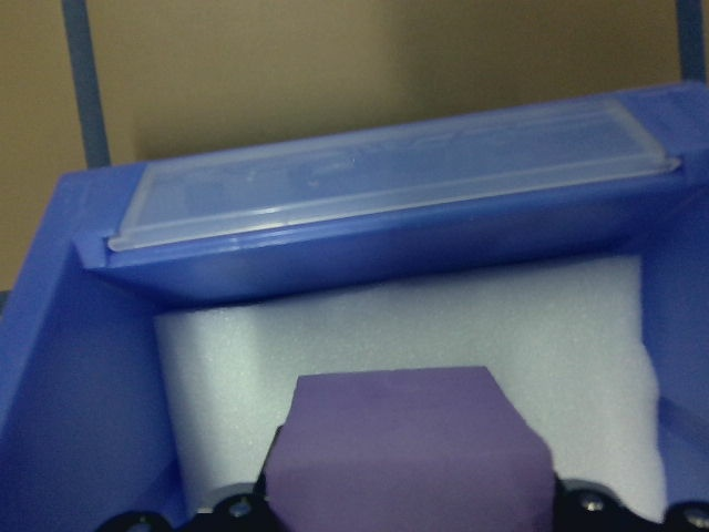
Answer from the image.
Measured from the camera, the surface at column 347, row 58 is 20.5 cm away.
Comparing the surface at column 466, row 491 and the surface at column 380, row 282, the smaller distance from the camera belongs to the surface at column 466, row 491.
The surface at column 121, row 416 appears at a camera distance of 16.0 cm.
Seen from the camera, the surface at column 290, row 17 lies at a depth of 20.7 cm.
The surface at column 327, row 48 is at a depth of 20.6 cm.
Along the camera's viewing axis, the surface at column 356, row 361 is 19.4 cm out.
As the crow flies, the surface at column 356, row 361 to the surface at column 380, row 282 is 3.2 cm.
